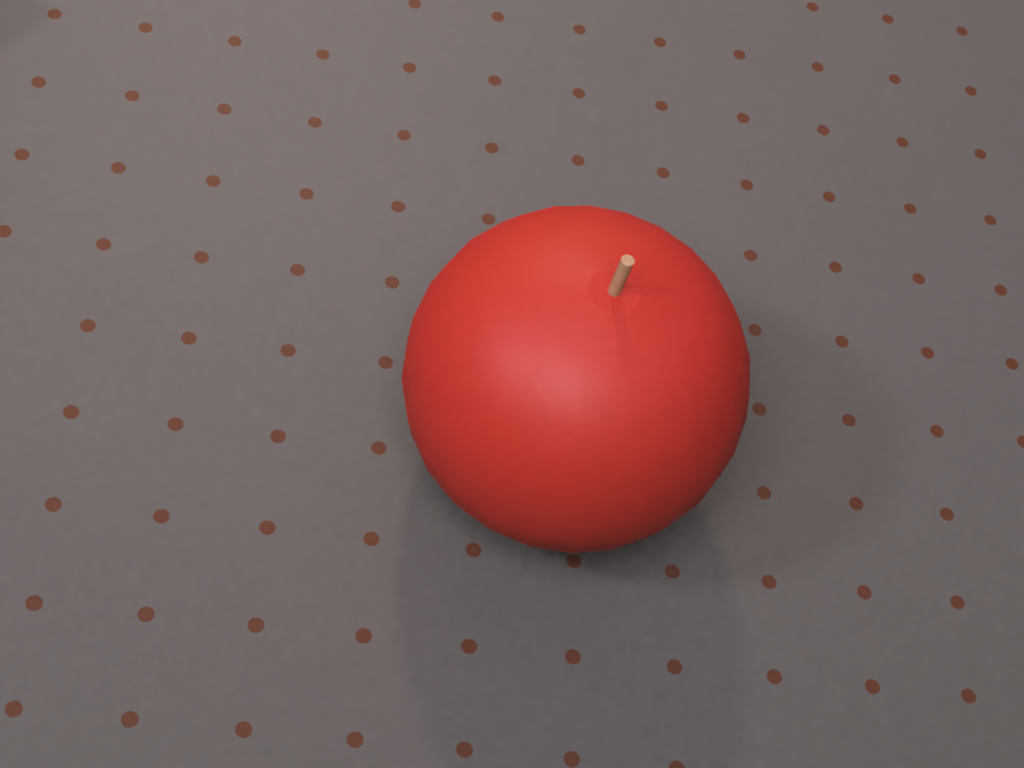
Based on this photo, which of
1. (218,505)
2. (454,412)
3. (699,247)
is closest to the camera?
(454,412)

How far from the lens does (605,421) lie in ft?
0.98

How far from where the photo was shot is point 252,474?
1.125 ft

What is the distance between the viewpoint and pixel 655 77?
42.1cm

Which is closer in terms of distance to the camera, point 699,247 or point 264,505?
point 264,505

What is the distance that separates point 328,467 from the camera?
0.35 meters

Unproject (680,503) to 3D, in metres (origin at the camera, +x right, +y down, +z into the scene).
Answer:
(0.032, 0.023, 0.315)

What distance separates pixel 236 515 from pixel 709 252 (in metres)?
0.13

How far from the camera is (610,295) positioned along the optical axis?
30.4 cm

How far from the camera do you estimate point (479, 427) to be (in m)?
0.30

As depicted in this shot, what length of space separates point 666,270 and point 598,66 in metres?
0.12

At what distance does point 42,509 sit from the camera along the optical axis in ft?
1.08

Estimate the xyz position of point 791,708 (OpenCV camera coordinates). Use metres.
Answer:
(0.058, 0.067, 0.339)

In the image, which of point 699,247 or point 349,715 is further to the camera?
point 699,247

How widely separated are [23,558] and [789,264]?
191 millimetres

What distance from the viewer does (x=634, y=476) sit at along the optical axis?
30.4 cm

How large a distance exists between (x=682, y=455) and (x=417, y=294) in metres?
0.09

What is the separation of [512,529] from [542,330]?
0.04 metres

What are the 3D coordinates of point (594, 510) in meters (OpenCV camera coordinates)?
(0.015, 0.024, 0.307)

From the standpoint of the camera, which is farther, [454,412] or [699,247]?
[699,247]

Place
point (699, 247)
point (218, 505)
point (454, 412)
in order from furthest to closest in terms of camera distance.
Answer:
point (699, 247), point (218, 505), point (454, 412)

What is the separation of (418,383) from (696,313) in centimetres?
5.5

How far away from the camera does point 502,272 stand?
1.011 ft
